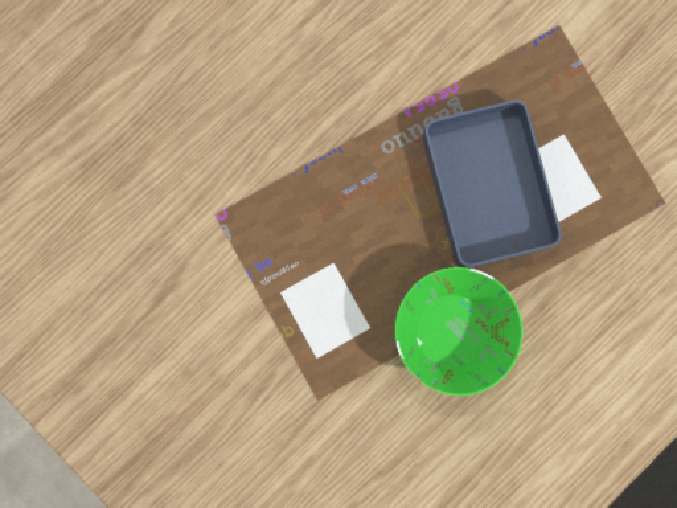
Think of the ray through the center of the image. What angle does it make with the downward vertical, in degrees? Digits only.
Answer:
5
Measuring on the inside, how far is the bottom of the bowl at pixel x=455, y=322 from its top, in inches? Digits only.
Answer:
2.0
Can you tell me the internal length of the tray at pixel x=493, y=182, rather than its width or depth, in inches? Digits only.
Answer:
6.2
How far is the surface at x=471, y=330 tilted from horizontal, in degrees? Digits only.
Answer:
0
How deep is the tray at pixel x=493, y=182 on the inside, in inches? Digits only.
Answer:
1.2
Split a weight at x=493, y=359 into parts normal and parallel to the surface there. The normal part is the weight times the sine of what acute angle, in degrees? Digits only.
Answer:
26
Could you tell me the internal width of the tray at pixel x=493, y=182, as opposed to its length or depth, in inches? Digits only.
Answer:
4.3
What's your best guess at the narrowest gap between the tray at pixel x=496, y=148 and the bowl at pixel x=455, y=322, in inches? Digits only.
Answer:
0.5
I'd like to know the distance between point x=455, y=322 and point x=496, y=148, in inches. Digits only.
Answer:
7.8
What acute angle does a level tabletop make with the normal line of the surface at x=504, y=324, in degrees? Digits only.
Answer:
26
